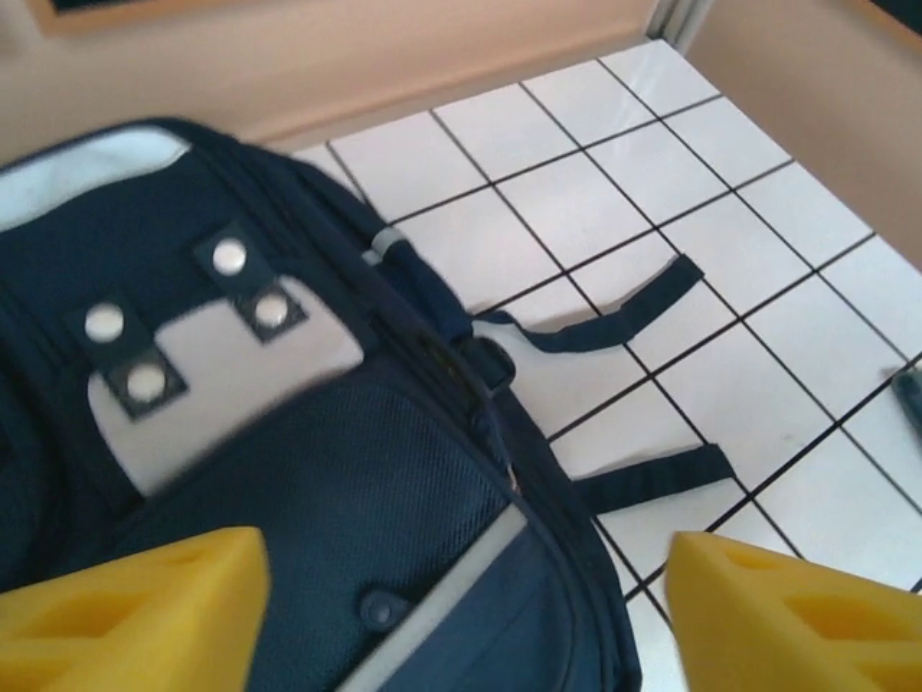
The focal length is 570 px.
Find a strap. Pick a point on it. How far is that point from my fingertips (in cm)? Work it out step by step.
Where the fingertips would meet: pixel (466, 557), depth ≈ 9.4 cm
Strap: pixel (654, 479), depth ≈ 36.3 cm
Forward = object depth − fingertip depth = 36.3 − 9.4 = 26.9 cm
Right of the fingertips ≈ 12.4 cm
Down from the fingertips ≈ 4.9 cm
Total distance = √(forward² + right² + down²) = √(26.9² + 12.4² + 4.9²) = 30.0 cm
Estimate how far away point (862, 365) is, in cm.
43.6
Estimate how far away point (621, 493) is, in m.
0.356
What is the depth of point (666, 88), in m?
0.568
